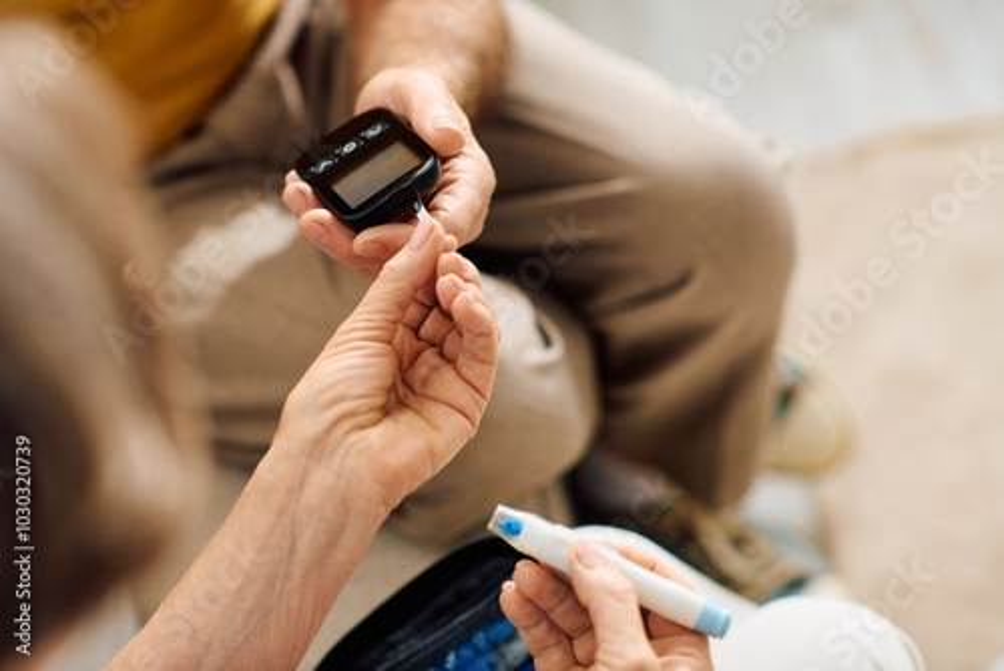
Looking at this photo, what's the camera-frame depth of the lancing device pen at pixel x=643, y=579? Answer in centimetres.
46.3cm.
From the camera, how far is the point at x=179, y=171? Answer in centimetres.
68.4cm.
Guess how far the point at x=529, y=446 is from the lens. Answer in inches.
23.4in.
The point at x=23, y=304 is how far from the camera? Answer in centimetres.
42.7cm.
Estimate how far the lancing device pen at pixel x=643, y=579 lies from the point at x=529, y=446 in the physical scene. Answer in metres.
0.144m.
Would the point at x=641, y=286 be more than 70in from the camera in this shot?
Nope.
